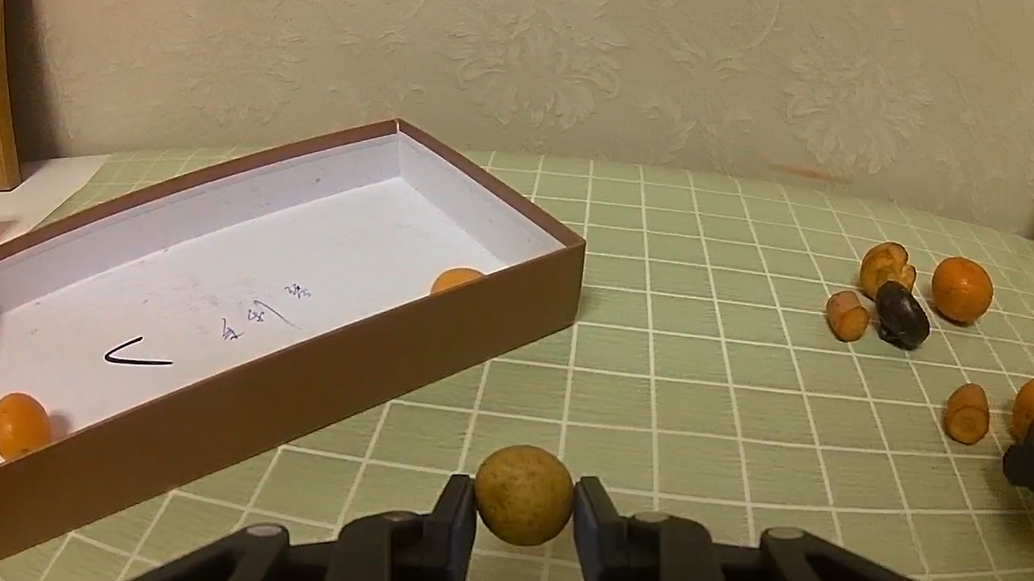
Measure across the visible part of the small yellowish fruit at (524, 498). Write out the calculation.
Physical span ≈ 2.5 cm
Endpoints: (524, 445), (524, 547)
Span in the image = 547 - 445 = 102 px
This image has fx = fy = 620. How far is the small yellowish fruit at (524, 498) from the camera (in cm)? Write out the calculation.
Distance = focal length · physical span / span in the image = 620 · 2.5 / 102 = 15.2 cm
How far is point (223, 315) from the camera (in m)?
0.303
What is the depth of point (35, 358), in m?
0.271
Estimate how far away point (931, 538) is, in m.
0.211
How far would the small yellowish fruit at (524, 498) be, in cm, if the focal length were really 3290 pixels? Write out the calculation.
Distance = focal length · physical span / span in the image = 3290 · 2.5 / 102 = 80.6 cm
